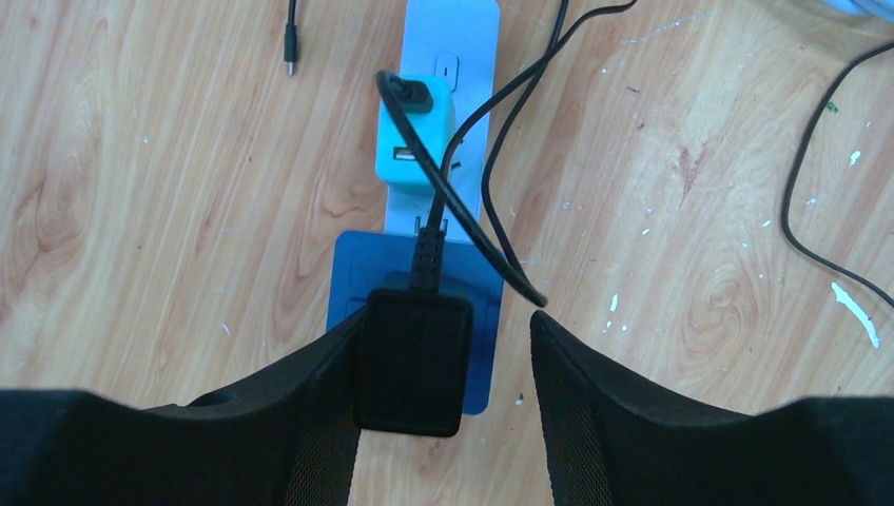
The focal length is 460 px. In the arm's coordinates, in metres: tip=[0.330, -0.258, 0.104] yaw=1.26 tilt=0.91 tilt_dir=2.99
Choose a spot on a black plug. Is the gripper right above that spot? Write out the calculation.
Black plug: at (411, 358)
Going straight down, the gripper lands at: (452, 314)
Error right in the picture ≈ -0.001 m
Error up in the picture ≈ -0.007 m
Picture right, in the arm's axes = (cos(yaw), sin(yaw)) = (cos(1.26), sin(1.26)) = (0.306, 0.952)
Picture up, in the arm's axes = (-sin(yaw), cos(yaw)) = (-0.952, 0.306)
Move = error right * picture right + error up * picture up = -0.001 * (0.306, 0.952) + (-0.007) * (-0.952, 0.306) = (0.006, -0.003) m
New position = tip + move = (0.330, -0.258) + (0.006, -0.003) = (0.336, -0.261) m
Length of the move = sqrt(0.006^2 + (-0.003)^2) = 0.007 m
Lined up (within 0.02 m)? 0.007 < 0.02, so yes
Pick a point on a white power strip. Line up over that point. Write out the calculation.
White power strip: at (464, 42)
Going straight down, the gripper lands at: (452, 314)
Error right in the picture ≈ -0.009 m, ignoring height (the point only appears right of the landing spot because of the viewpoint)
Error up in the picture ≈ 0.119 m
Picture right, in the arm's axes = (cos(yaw), sin(yaw)) = (cos(1.26), sin(1.26)) = (0.306, 0.952)
Picture up, in the arm's axes = (-sin(yaw), cos(yaw)) = (-0.952, 0.306)
Move = error right * picture right + error up * picture up = -0.009 * (0.306, 0.952) + 0.119 * (-0.952, 0.306) = (-0.116, 0.028) m
New position = tip + move = (0.330, -0.258) + (-0.116, 0.028) = (0.214, -0.230) m
Length of the move = sqrt((-0.116)^2 + 0.028^2) = 0.119 m
Lined up before moving (within 0.02 m)? 0.119 >= 0.02, so no
